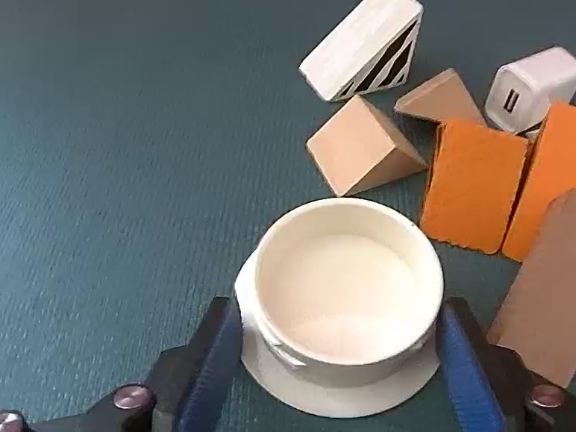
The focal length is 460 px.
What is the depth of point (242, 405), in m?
0.114
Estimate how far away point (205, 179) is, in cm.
16.3
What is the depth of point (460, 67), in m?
0.225
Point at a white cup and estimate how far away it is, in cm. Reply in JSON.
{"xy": [342, 284], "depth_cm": 12.7}
